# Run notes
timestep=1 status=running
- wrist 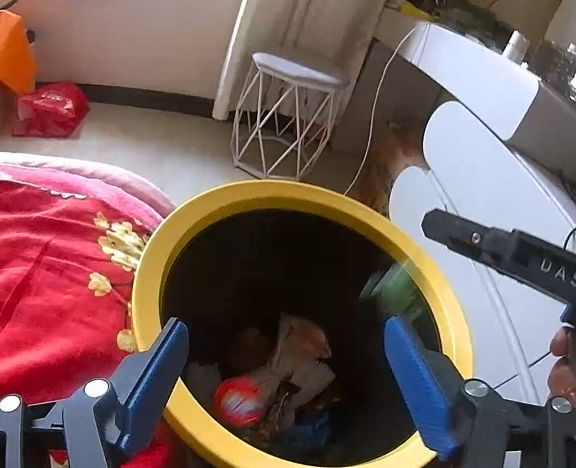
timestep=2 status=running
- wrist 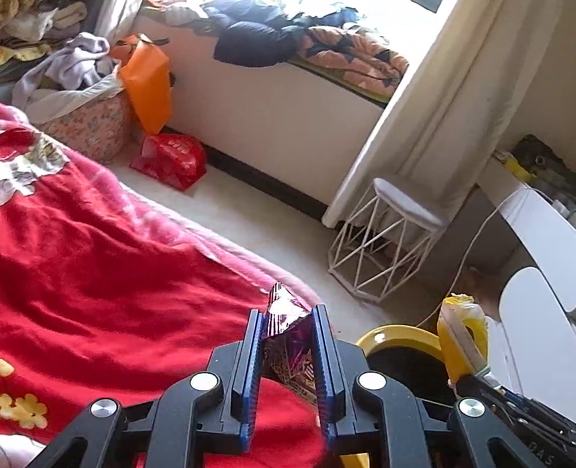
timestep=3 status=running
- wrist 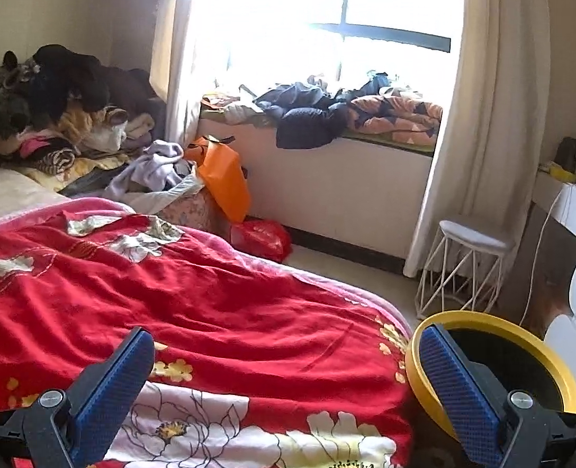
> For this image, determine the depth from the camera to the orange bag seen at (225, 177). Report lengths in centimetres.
162.8 centimetres.
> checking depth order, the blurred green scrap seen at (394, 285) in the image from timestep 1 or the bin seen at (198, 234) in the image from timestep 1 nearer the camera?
The bin is closer to the camera.
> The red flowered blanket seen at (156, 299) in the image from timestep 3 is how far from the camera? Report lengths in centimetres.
40.9 centimetres.
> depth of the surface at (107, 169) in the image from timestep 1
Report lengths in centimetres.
I'd say 30.5 centimetres.
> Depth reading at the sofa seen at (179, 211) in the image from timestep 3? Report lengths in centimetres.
I'd say 150.6 centimetres.
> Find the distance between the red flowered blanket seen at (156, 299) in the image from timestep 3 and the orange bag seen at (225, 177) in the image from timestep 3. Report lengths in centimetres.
approx 128.4 centimetres
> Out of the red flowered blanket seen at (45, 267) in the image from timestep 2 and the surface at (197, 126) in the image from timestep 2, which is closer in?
the red flowered blanket seen at (45, 267) in the image from timestep 2
